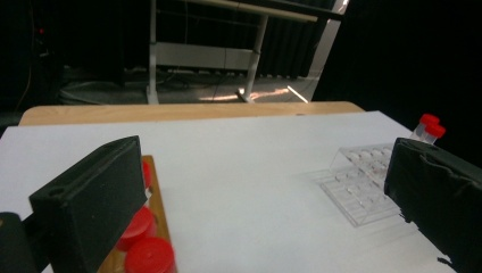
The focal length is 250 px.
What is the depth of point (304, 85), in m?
2.634
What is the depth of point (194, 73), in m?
2.313
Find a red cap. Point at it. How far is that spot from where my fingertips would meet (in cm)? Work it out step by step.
Where the fingertips would meet: pixel (262, 153), depth ~ 11.4 cm
Red cap: pixel (149, 257), depth ~ 15.3 cm
Forward = object depth - fingertip depth = 15.3 - 11.4 = 3.9 cm
Right of the fingertips ~ -6.6 cm
Down from the fingertips ~ 6.7 cm
Distance = sqrt(forward**2 + right**2 + down**2) = sqrt(3.9**2 + (-6.6)**2 + 6.7**2) = 10.2 cm
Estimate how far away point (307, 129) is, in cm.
52.1
